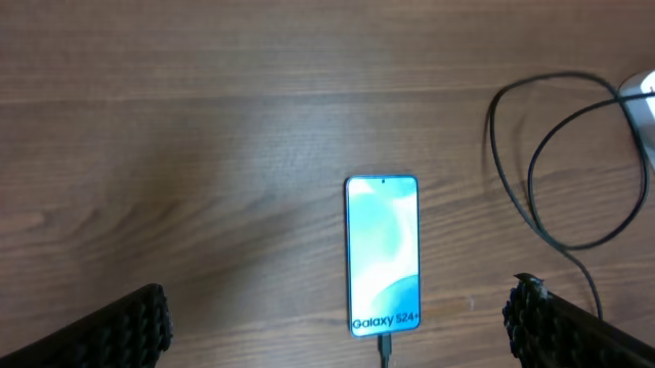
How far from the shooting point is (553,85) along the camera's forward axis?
386 millimetres

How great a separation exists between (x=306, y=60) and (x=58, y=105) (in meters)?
0.212

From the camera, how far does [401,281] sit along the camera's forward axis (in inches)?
13.18

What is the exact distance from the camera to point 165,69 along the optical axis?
0.288 metres

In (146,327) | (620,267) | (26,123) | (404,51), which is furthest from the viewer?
(620,267)

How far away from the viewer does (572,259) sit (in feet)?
1.243

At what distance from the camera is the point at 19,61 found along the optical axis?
0.262 meters

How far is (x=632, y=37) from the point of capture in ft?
1.355

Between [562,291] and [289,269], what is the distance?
33.1cm

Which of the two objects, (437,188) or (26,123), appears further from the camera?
(437,188)

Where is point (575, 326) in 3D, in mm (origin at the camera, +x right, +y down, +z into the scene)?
(50, 29, 67)

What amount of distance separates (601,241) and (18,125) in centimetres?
61.3

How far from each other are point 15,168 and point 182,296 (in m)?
0.168

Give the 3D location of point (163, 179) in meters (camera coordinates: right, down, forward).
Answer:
(-0.144, -0.005, 0.289)

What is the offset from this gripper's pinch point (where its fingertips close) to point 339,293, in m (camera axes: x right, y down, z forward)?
(0.012, 0.074, 0.233)

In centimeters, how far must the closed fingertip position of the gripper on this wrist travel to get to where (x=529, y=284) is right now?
5.3

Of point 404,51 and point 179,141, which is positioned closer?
point 179,141

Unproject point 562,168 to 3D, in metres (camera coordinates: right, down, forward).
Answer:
(0.277, -0.020, 0.391)

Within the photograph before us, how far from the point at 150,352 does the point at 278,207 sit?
8.85 inches

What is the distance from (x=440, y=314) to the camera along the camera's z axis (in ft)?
1.168

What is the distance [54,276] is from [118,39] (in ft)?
0.670

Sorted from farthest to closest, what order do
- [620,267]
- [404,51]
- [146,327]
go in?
1. [620,267]
2. [404,51]
3. [146,327]

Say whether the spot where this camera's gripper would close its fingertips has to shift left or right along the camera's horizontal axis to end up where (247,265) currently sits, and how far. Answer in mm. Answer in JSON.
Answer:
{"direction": "left", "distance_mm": 74}

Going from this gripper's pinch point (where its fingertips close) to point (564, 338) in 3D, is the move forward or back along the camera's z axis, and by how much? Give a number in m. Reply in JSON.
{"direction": "back", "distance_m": 0.028}

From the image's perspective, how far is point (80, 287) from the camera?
0.275 meters

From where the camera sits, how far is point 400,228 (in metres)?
0.333

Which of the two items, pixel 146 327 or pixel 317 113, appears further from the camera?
pixel 317 113
